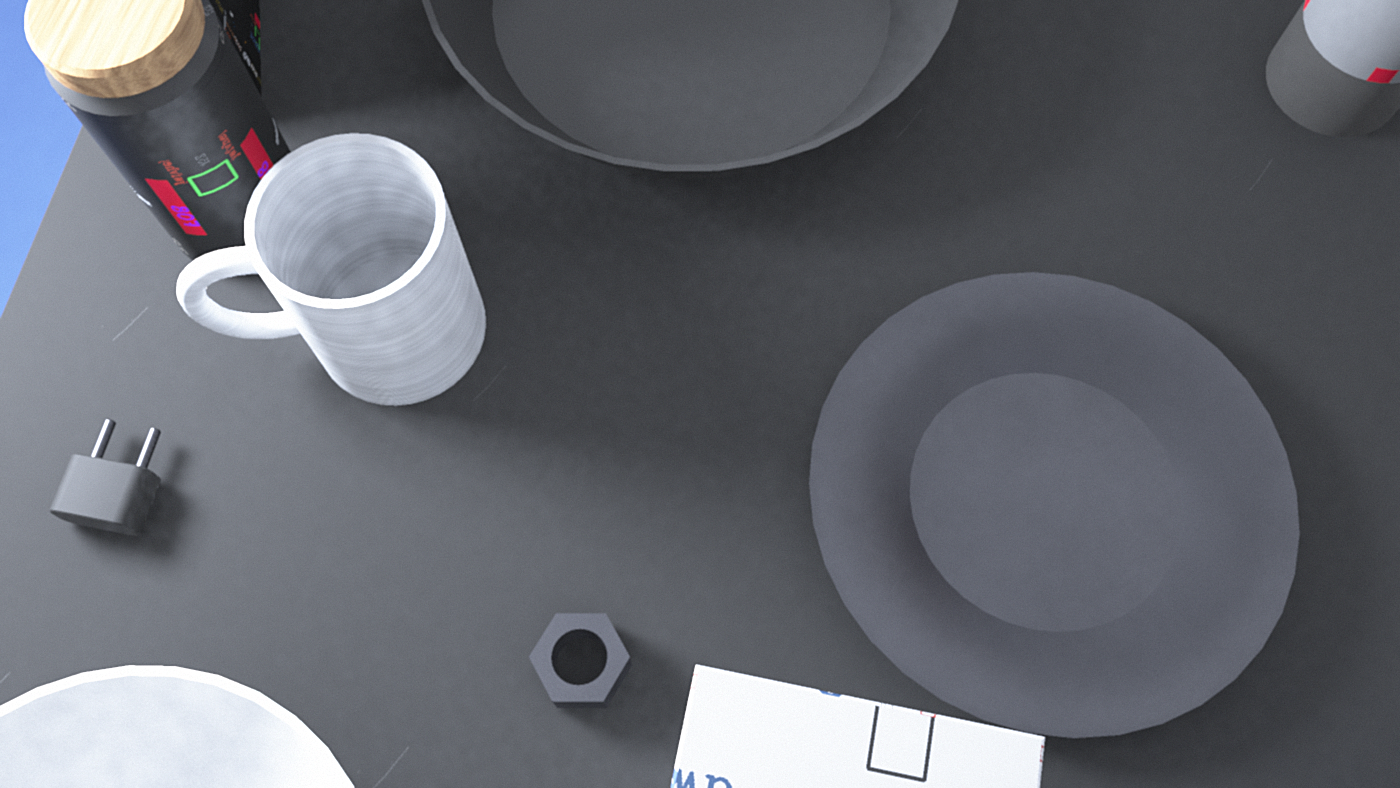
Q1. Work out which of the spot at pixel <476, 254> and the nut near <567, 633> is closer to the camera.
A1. nut near <567, 633>

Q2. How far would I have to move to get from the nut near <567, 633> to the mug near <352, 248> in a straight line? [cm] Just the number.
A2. 18.5

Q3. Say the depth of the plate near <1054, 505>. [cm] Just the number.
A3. 50.2

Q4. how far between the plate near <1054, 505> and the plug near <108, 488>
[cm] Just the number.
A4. 36.8

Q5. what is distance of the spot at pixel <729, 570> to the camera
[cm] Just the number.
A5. 49.7

